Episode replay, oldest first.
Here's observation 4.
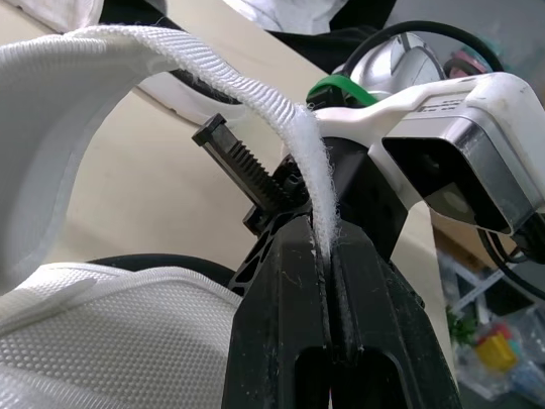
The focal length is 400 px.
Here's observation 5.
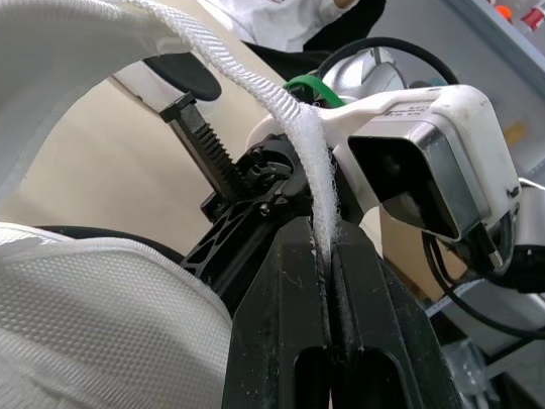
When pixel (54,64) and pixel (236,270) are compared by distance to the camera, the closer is pixel (54,64).
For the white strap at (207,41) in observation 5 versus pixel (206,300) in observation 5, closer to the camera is the white strap at (207,41) in observation 5.
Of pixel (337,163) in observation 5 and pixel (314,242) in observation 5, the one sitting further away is pixel (337,163) in observation 5.
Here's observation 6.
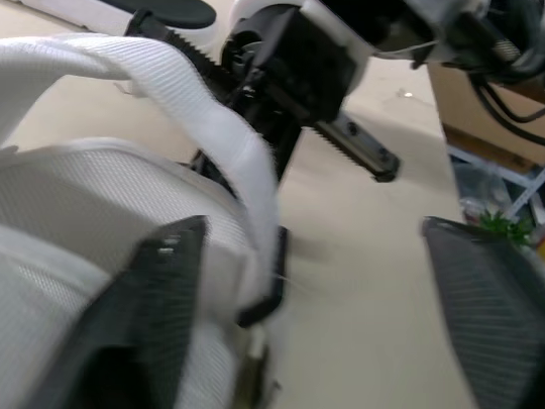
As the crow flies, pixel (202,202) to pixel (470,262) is 0.071 m.
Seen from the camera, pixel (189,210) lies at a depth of 0.114 m.
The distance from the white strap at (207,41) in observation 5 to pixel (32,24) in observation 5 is 0.034 m.
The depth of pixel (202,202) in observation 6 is 0.116 m.
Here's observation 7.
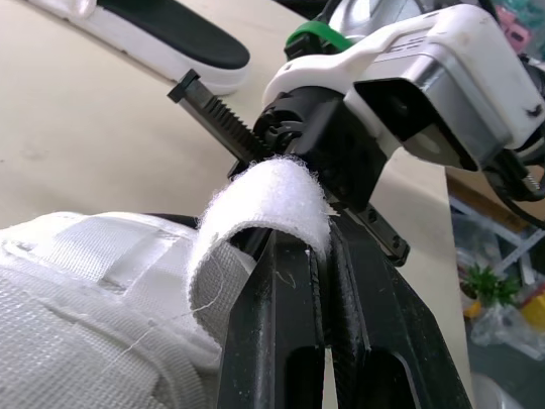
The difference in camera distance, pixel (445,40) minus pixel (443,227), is -0.211 m.
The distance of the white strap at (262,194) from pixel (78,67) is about 0.239 m.
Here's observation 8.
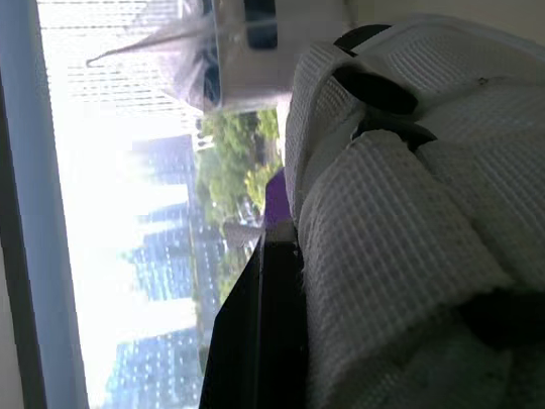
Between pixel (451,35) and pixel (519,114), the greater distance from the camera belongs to pixel (451,35).
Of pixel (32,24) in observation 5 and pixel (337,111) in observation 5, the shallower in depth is pixel (32,24) in observation 5.
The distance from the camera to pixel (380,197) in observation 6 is 0.246 m.
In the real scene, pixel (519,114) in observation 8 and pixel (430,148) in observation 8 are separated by 0.021 m, point to point.
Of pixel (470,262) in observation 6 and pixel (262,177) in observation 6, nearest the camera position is pixel (470,262) in observation 6.
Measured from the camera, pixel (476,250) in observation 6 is 0.077 m away.
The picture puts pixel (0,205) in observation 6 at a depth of 0.094 m.
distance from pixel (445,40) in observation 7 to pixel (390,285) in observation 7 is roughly 0.079 m
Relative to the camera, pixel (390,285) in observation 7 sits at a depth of 0.068 m.
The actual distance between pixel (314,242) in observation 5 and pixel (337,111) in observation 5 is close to 0.091 m.
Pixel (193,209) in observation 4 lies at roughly 0.229 m from the camera.
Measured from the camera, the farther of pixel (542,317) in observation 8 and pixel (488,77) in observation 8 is pixel (488,77) in observation 8.
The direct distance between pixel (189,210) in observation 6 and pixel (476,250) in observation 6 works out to 0.074 m.
